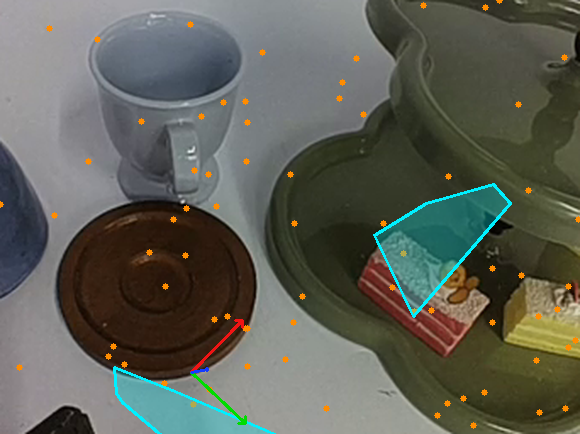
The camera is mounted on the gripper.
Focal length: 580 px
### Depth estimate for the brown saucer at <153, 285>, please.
That's 310mm.

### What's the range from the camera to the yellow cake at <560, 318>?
It's roughly 296mm from the lens.

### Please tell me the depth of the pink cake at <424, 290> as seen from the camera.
The camera is 295mm from the pink cake at <424, 290>.

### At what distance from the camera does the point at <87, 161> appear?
The camera is 367mm from the point at <87, 161>.

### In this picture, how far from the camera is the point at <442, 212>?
378mm from the camera.

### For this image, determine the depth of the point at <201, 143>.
Approximately 301mm.

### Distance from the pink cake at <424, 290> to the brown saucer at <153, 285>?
I get 145mm.

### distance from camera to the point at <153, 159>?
304mm or so.

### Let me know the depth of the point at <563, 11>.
The depth is 330mm.

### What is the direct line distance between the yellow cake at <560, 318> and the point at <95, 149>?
That's roughly 309mm.

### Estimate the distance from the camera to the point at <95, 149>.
Depth: 374mm.

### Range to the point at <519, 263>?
Its depth is about 360mm.

